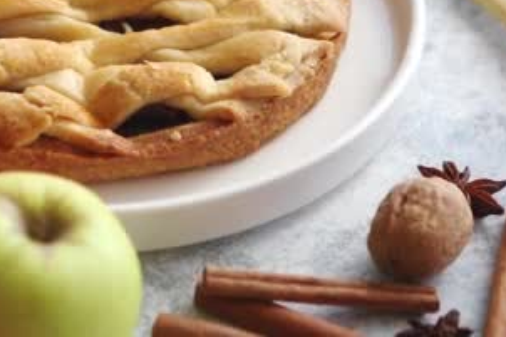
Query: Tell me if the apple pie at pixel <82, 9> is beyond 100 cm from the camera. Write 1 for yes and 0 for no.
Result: 0
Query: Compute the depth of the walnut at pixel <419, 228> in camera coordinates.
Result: It's about 70.6 cm away.
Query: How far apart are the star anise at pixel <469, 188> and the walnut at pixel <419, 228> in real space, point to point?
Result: Roughly 5.2 cm in a straight line.
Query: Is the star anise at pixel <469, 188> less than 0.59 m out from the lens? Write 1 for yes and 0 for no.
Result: 0
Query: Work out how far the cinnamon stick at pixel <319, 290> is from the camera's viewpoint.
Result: Its depth is about 70.7 cm.
